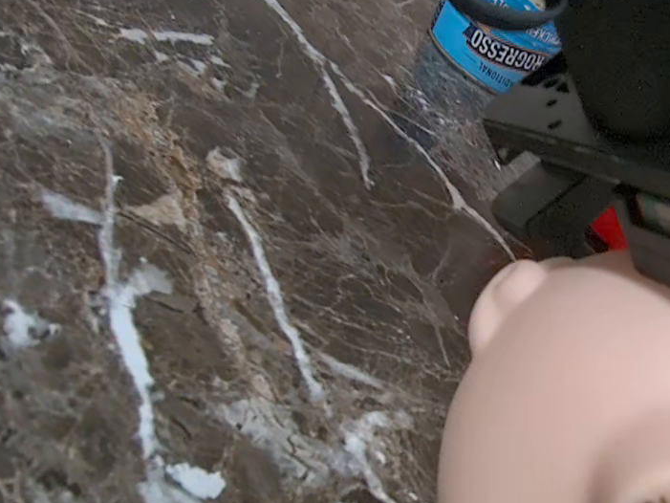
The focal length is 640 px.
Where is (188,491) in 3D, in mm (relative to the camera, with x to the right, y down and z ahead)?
(-32, 52, 163)

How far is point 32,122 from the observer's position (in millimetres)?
236

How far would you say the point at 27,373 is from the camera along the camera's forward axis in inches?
6.84

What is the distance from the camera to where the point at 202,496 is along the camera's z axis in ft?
0.534

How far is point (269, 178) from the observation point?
0.852 ft

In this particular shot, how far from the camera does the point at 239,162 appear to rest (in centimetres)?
25.9

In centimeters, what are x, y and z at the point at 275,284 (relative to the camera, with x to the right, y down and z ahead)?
(-1.6, 1.1, 22.1)

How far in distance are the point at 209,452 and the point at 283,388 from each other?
28 millimetres

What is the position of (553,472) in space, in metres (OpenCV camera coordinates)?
(0.036, 0.035, 0.102)

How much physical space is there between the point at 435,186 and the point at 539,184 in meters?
0.129

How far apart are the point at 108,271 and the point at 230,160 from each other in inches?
2.75

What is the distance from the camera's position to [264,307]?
213 millimetres

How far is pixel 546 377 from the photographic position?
0.365ft

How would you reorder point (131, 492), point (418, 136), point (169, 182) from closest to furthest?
point (131, 492)
point (169, 182)
point (418, 136)

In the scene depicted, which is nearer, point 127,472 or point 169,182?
point 127,472

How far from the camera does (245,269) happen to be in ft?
0.727

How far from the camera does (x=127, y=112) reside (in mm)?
257

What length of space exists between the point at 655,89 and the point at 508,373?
0.178ft

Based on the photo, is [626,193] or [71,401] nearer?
[626,193]

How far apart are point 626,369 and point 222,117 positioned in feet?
0.672

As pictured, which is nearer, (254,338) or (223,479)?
(223,479)

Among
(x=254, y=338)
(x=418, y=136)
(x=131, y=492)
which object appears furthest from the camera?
(x=418, y=136)

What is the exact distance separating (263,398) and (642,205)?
11.7cm
